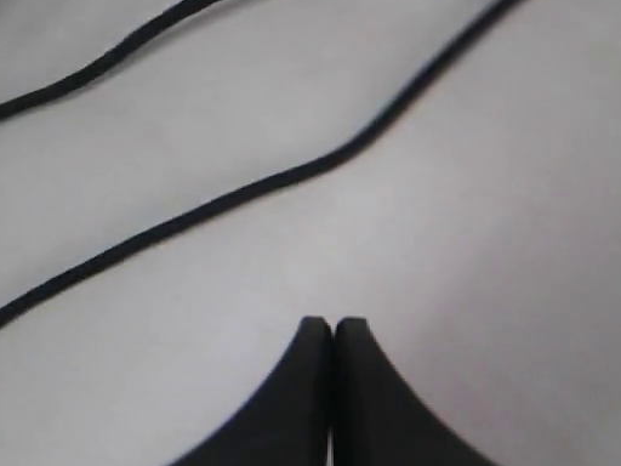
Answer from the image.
Query: Depth to the spot at 11,141, please.
Result: In camera coordinates, the spot at 11,141 has a depth of 269 millimetres.
Query: I need to know: is the spot at 115,17 over 400 millimetres from the camera? (Y/N)
Result: N
Query: Estimate, in the real 3D scene, the distance from the spot at 11,141 to the spot at 546,460.
Result: The spot at 11,141 and the spot at 546,460 are 257 millimetres apart.
Query: Any idea how far the spot at 415,265 is from the spot at 151,364?
Result: Measured in 3D, the distance from the spot at 415,265 to the spot at 151,364 is 114 millimetres.
Query: Q: distance between the spot at 136,194 and the spot at 115,17?
Result: The distance separating the spot at 136,194 and the spot at 115,17 is roughly 84 millimetres.
